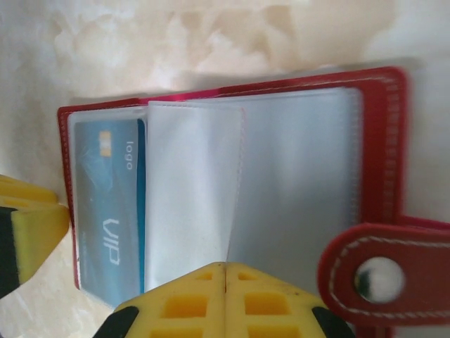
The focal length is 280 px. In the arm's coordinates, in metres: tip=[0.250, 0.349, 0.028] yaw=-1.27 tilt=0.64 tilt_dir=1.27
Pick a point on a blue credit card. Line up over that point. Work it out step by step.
Blue credit card: at (108, 158)
Where the gripper would land: (239, 266)
Error right in the picture ≈ -0.060 m
Error up in the picture ≈ 0.039 m
Picture right, in the arm's axes = (cos(yaw), sin(yaw)) = (cos(-1.27), sin(-1.27)) = (0.296, -0.955)
Picture up, in the arm's axes = (-sin(yaw), cos(yaw)) = (0.955, 0.296)
Move = error right · picture right + error up · picture up = -0.060 · (0.296, -0.955) + 0.039 · (0.955, 0.296) = (0.019, 0.069) m
Goal = tip + move = (0.250, 0.349) + (0.019, 0.069) = (0.269, 0.418) m
Distance to move = √(0.019² + 0.069²) = 0.072 m
Lined up to begin with (within 0.02 m)? 0.072 ≥ 0.02, so no
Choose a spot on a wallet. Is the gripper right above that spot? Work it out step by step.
Wallet: at (299, 188)
Where the gripper would land: (239, 266)
Error right in the picture ≈ 0.021 m
Error up in the picture ≈ 0.030 m
Picture right, in the arm's axes = (cos(yaw), sin(yaw)) = (cos(-1.27), sin(-1.27)) = (0.296, -0.955)
Picture up, in the arm's axes = (-sin(yaw), cos(yaw)) = (0.955, 0.296)
Move = error right · picture right + error up · picture up = 0.021 · (0.296, -0.955) + 0.030 · (0.955, 0.296) = (0.035, -0.011) m
Goal = tip + move = (0.250, 0.349) + (0.035, -0.011) = (0.285, 0.338) m
Distance to move = √(0.035² + (-0.011)²) = 0.037 m
Lined up (within 0.02 m)? 0.037 ≥ 0.02, so no
